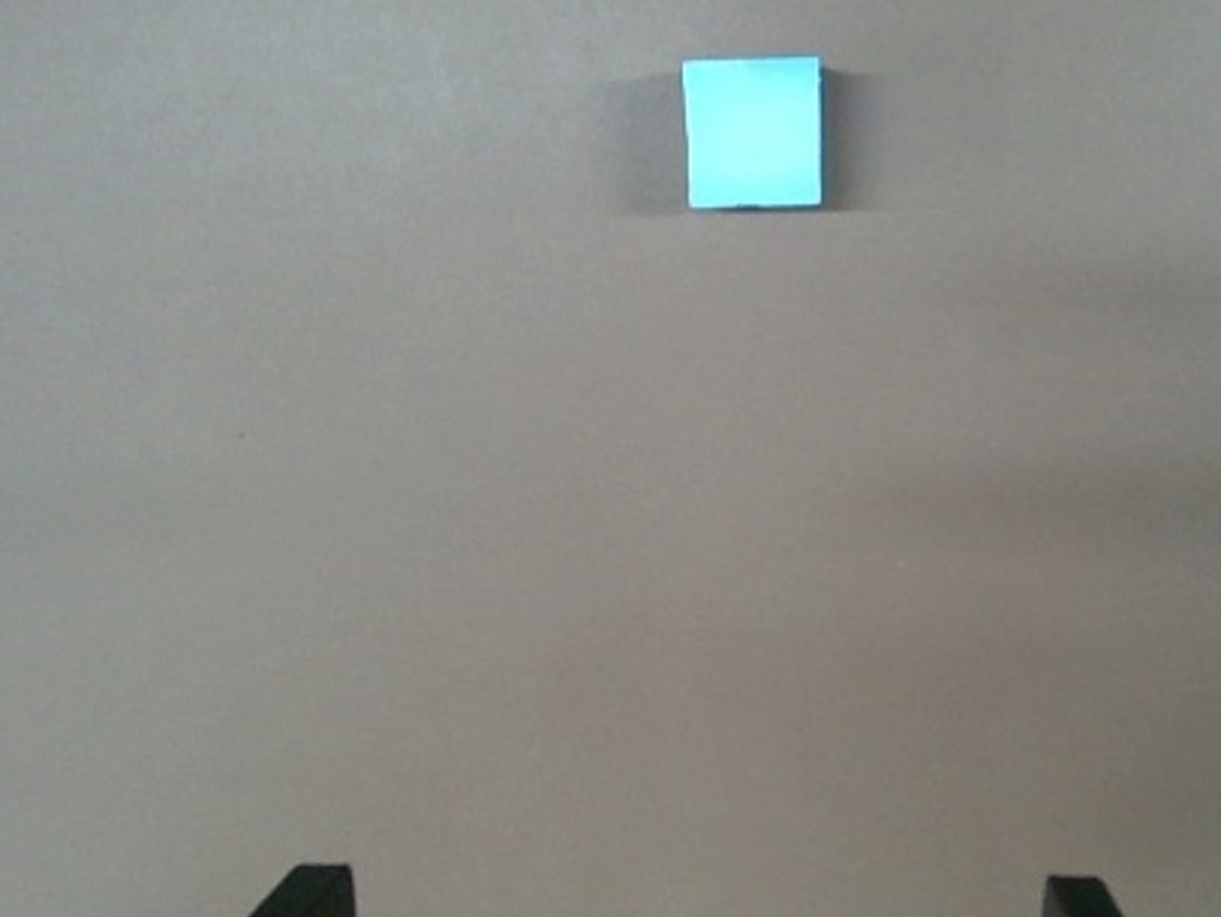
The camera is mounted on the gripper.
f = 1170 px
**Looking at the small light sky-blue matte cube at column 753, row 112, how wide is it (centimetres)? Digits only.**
5.7

